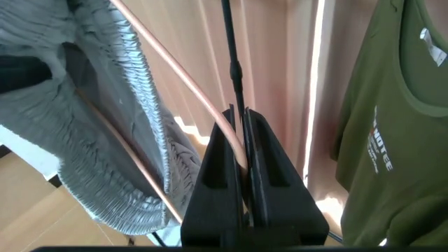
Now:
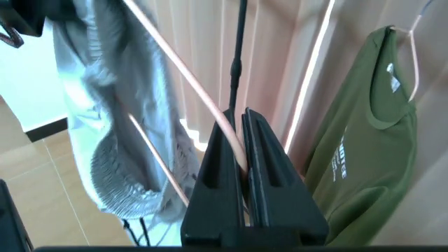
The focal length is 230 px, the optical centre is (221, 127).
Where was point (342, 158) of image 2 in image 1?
[381, 147]
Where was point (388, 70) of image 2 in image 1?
[422, 37]
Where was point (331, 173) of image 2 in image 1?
[370, 163]
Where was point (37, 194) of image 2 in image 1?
[76, 238]
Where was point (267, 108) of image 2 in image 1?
[276, 97]
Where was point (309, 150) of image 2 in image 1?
[333, 131]
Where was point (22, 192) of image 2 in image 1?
[62, 238]
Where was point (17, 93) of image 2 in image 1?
[29, 146]
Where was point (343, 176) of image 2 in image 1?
[388, 167]
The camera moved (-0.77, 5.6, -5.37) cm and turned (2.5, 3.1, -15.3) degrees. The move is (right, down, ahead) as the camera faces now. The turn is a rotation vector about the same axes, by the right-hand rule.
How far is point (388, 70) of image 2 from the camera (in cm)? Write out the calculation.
In image 1: (422, 37)
Lens distortion: small
With the camera's turn undone = (422, 37) rotated by (-2.5, -3.1, 15.3) degrees = (413, 103)
Parallax in y = 103 - 70 = 33 px
Pixels from centre = 103 - 127 = -24 px
Depth = (focal length * move down - pixels from centre * move ahead) / parallax = (230 * 5.6 - (-24) * (-5.37)) / 33 = (1288 - 128.88) / 33 = 1159.12 / 33 = 35.1 cm
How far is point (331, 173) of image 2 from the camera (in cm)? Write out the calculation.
In image 1: (370, 163)
Lens distortion: small
With the camera's turn undone = (370, 163) rotated by (-2.5, -3.1, 15.3) degrees = (339, 208)
Parallax in y = 208 - 173 = 35 px
Pixels from centre = 208 - 127 = 81 px
Depth = (focal length * move down - pixels from centre * move ahead) / parallax = (230 * 5.6 - 81 * (-5.37)) / 35 = (1288 - (-434.97)) / 35 = 1722.97 / 35 = 49.2 cm
